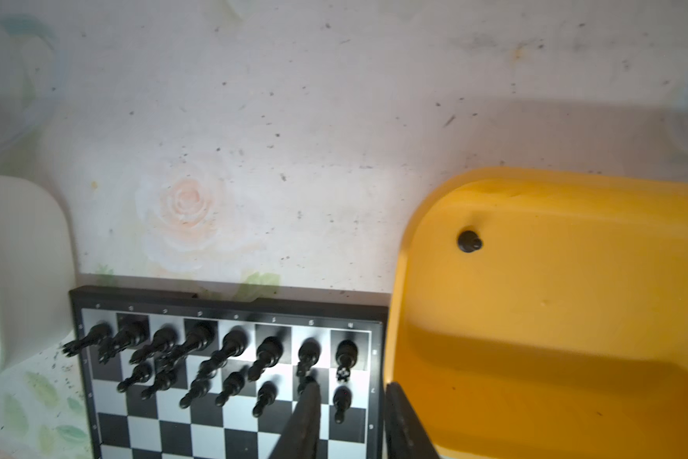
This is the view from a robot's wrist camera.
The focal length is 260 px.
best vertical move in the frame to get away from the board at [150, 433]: up
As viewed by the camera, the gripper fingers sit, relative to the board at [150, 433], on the right.
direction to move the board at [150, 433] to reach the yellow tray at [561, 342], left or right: right
